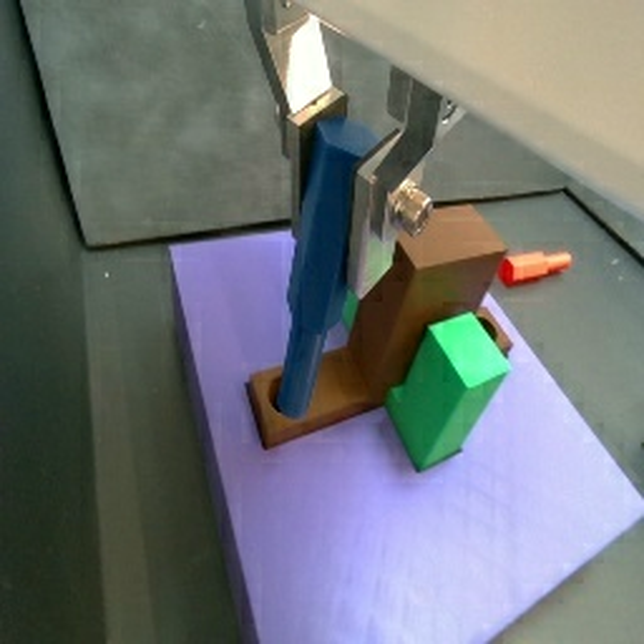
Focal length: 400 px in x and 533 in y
Please give distance of the point at (464, 300) from the point at (169, 129). Use inches. A rough figure will do. Don't use digits.
Eleven inches

In this picture, how far from the camera is the red peg at (532, 262)? Use inches. A rough figure will do. Don't use digits.
Seventeen inches

Estimate the distance between the camera and the board at (381, 542). Use inches. A rough figure will do. Don't use digits.
Seven inches

Find the depth of the point at (464, 300). Use inches. A rough figure will do. Don't use digits.
Eight inches

What depth does the camera see the brown bar at (416, 293) at? Use inches. A rough figure will do. Don't use digits.
Seven inches

Of the two, the point at (308, 345) and the green block at (446, 393), which is closest to the camera?
The point at (308, 345)

Next: the point at (169, 129) or the point at (285, 428), which is closer to the camera?
The point at (285, 428)

